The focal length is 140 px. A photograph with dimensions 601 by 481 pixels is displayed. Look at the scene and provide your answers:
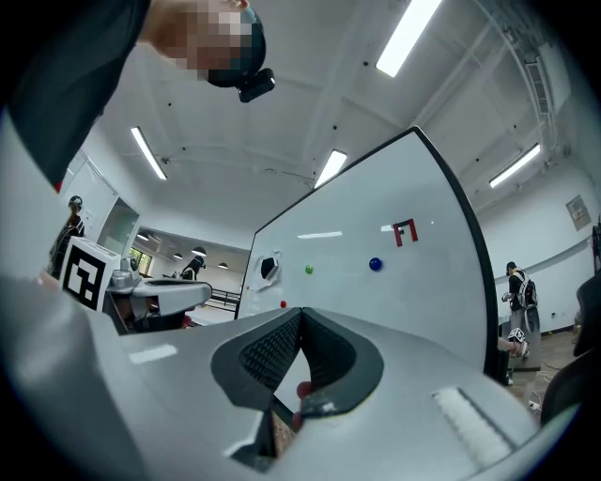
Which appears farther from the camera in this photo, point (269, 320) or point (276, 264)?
point (276, 264)

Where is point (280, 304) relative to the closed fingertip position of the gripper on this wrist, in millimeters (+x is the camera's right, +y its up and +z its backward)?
(-85, -226, -445)

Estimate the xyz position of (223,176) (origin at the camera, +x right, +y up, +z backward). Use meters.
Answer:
(-1.984, 1.538, -3.110)

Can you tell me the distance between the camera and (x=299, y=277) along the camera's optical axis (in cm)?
51.9

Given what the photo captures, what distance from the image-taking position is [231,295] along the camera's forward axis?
423.3cm

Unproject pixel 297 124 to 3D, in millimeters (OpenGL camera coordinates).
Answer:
(-90, 1932, -2043)

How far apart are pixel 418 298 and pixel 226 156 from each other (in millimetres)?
3684

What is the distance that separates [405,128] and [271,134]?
90.07 inches

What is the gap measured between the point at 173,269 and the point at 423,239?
6.835 m

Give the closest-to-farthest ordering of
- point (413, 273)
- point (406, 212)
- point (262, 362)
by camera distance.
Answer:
point (262, 362) → point (413, 273) → point (406, 212)

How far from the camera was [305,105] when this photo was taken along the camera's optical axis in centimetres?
173.9

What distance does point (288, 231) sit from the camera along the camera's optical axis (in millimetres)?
708

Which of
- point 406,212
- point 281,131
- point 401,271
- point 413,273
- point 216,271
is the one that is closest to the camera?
point 413,273

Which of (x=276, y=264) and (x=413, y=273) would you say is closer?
(x=413, y=273)

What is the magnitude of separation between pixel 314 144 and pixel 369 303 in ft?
9.082

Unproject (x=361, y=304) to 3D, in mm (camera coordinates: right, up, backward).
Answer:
(138, -159, -303)

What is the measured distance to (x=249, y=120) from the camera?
1999 millimetres

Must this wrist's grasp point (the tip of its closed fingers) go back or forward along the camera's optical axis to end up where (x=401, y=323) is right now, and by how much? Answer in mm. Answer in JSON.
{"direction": "forward", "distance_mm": 113}

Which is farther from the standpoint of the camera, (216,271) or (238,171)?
(216,271)

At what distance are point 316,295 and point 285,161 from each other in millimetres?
2964

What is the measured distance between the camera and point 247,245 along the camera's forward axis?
3.620 metres

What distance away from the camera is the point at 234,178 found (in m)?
3.206

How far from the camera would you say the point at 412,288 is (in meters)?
0.229

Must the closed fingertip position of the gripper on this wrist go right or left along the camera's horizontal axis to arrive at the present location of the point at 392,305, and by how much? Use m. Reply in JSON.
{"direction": "right", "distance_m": 0.192}

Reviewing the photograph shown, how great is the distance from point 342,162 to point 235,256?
4474mm

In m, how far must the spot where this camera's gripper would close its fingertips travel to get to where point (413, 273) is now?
0.266

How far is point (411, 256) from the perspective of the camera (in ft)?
0.829
